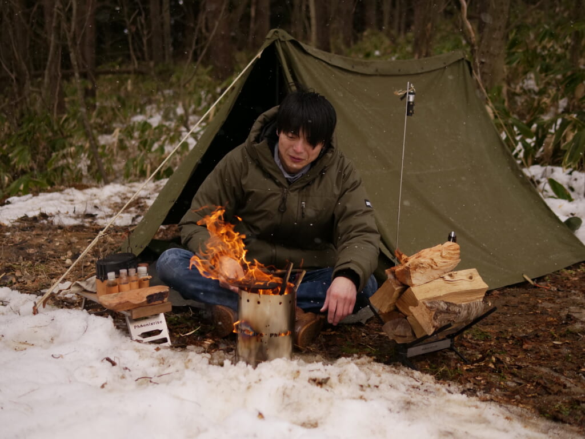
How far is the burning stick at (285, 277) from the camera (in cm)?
238.9
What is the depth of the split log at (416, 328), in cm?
252.9
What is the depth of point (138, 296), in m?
2.664
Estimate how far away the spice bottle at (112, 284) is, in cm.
272.5
